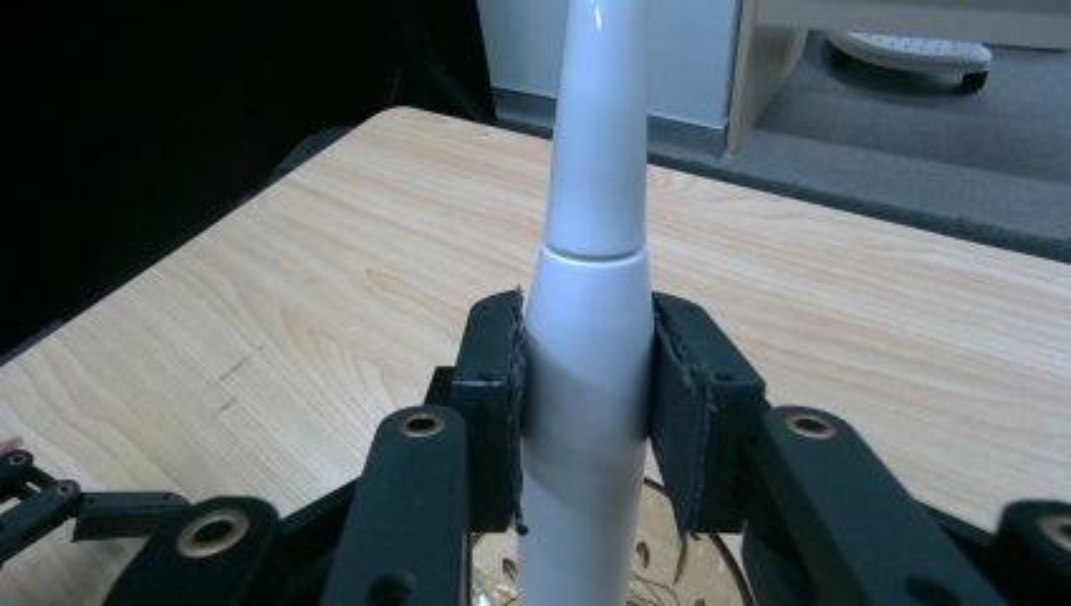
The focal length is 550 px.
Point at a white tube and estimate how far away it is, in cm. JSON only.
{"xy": [589, 316], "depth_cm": 8.6}
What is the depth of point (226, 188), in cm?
132.2
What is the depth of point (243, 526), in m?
0.058
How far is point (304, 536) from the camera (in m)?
0.064
